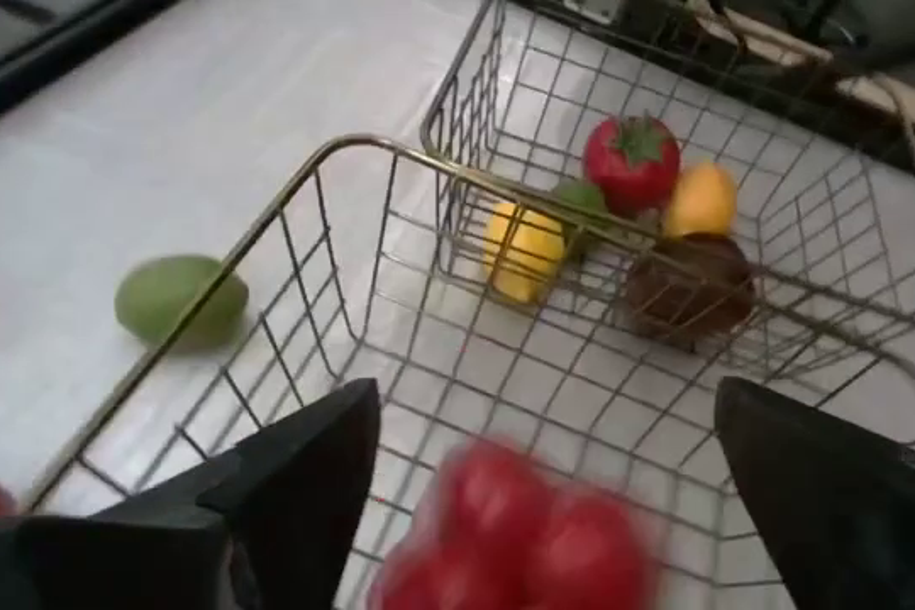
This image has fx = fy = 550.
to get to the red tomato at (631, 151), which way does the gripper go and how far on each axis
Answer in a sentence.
Measured from the fingertips in the gripper frame, the red tomato at (631, 151) lies 7.3cm to the right, 3.1cm up and 26.6cm forward.
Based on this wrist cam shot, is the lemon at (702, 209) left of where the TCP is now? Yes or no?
No.
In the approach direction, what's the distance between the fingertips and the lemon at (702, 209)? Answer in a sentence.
Counting only the direction the gripper points, the lemon at (702, 209) is ahead of the jaw tips by 26.0cm.
